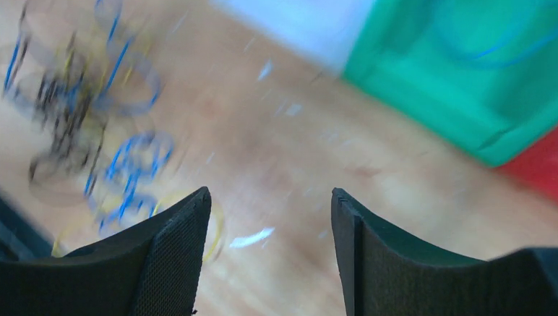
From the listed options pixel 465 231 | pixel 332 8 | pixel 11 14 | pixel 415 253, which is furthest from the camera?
pixel 11 14

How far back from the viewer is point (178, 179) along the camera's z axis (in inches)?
10.16

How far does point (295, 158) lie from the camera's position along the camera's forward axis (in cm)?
24.7

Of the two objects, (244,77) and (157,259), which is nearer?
(157,259)

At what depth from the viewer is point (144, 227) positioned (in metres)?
0.095

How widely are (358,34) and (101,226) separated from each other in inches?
9.91

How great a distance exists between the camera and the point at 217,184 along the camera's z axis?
25.3cm

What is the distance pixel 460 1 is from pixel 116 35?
0.969ft

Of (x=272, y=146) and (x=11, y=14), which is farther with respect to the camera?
(x=11, y=14)

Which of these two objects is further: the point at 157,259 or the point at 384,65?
the point at 384,65

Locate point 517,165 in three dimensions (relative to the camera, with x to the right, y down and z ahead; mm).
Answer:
(150, 5, 191)

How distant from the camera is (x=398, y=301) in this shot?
0.206ft

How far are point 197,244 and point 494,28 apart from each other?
264 mm

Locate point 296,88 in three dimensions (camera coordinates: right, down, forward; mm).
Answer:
(15, -57, 253)

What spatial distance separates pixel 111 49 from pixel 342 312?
295mm

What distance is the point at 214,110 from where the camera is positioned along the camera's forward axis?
26.1cm

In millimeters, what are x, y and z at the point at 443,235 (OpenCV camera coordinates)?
(121, 57, 225)

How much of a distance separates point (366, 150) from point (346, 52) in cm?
7.6

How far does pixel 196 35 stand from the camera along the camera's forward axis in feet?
0.891

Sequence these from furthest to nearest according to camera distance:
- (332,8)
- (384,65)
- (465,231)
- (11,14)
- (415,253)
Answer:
(11,14) → (332,8) → (465,231) → (384,65) → (415,253)

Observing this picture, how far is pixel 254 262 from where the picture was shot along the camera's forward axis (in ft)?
0.793

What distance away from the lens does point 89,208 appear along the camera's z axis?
266mm

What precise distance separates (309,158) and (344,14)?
123mm
